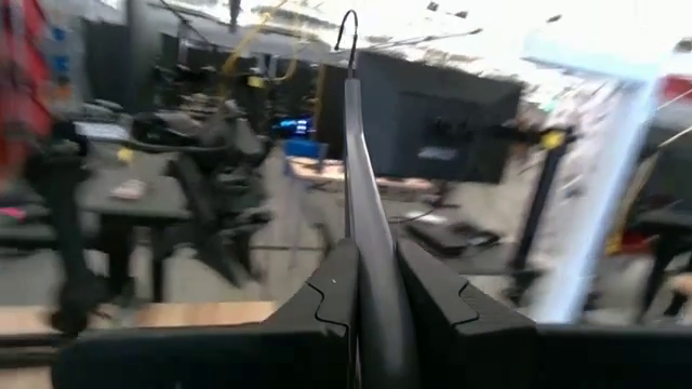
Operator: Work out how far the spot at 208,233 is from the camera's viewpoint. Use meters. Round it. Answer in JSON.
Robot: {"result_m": 0.47}
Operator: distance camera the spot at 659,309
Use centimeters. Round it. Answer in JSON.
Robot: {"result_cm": 218}
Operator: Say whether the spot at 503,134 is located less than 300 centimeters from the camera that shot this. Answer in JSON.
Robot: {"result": true}
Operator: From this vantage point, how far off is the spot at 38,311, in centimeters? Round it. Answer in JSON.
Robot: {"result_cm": 77}
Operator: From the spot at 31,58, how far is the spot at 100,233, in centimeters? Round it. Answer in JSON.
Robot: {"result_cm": 224}
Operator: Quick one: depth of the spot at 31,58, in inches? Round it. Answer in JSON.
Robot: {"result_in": 91}
